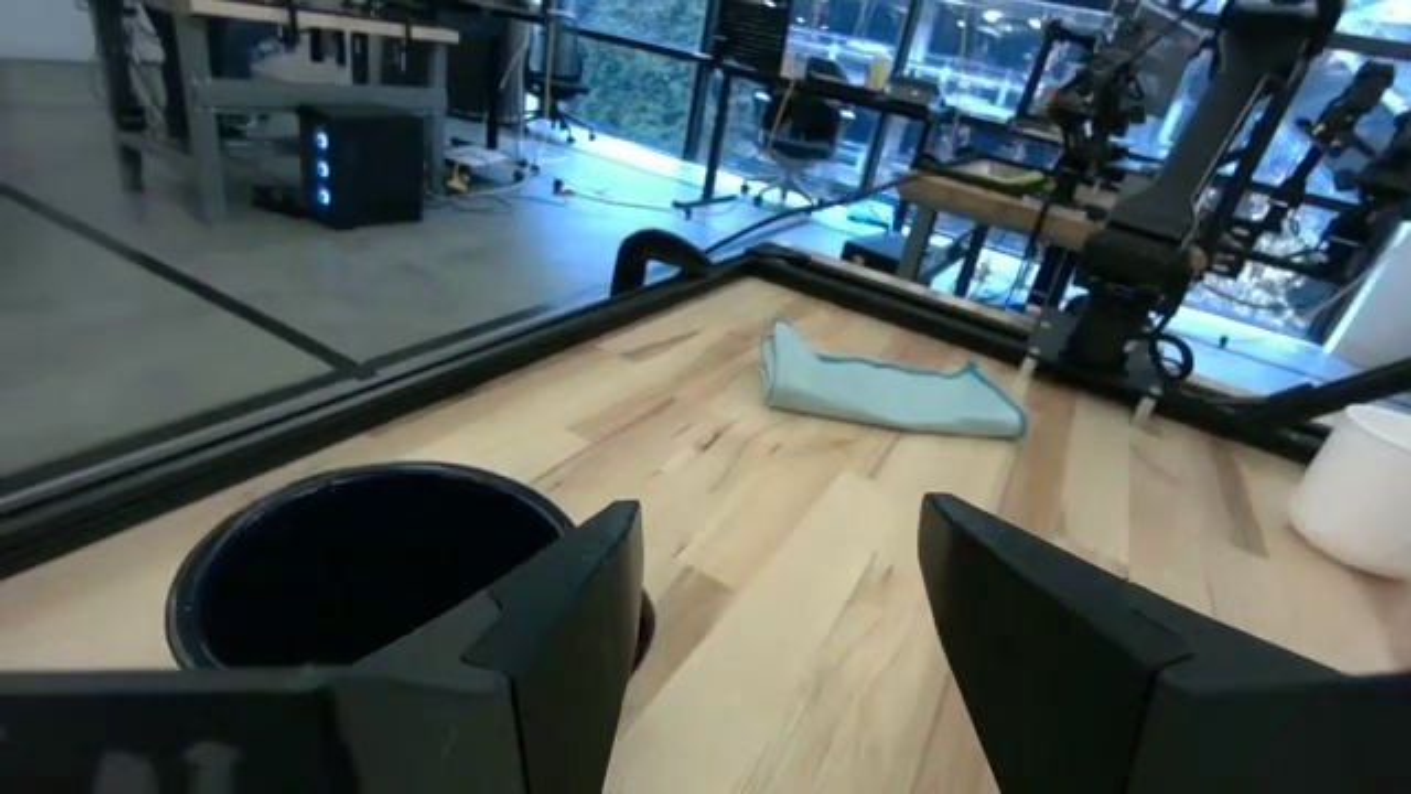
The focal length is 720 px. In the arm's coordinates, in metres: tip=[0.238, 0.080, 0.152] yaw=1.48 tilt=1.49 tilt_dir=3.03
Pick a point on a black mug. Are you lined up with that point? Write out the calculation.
Black mug: at (362, 561)
Going straight down, the gripper lands: below the image
Gap right in the image ≈ -0.105 m
Gap up in the image ≈ 0.098 m
Image right, in the arm's axes = (cos(yaw), sin(yaw)) = (cos(1.48), sin(1.48)) = (0.091, 0.996)
Image up, in the arm's axes = (-sin(yaw), cos(yaw)) = (-0.996, 0.091)
Move = gap right · image right + gap up · image up = -0.105 · (0.091, 0.996) + 0.098 · (-0.996, 0.091) = (-0.107, -0.096) m
Goal = tip + move = (0.238, 0.080) + (-0.107, -0.096) = (0.131, -0.016) m
Length of the move = √((-0.107)² + (-0.096)²) = 0.144 m
Lined up (within 0.02 m)? 0.144 ≥ 0.02, so no
